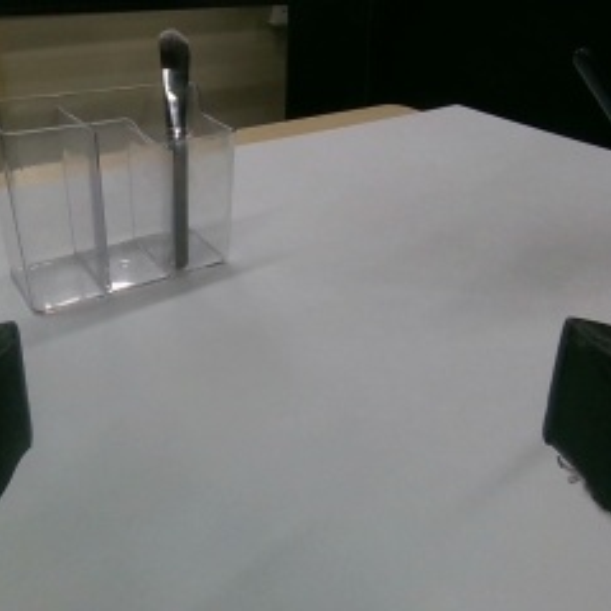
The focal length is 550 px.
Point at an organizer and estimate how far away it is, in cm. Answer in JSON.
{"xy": [82, 171], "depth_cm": 27.2}
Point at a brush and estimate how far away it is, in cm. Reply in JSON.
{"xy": [174, 42], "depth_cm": 32.7}
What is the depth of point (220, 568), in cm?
18.8
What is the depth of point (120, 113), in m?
0.325
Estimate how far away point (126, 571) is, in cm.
18.5
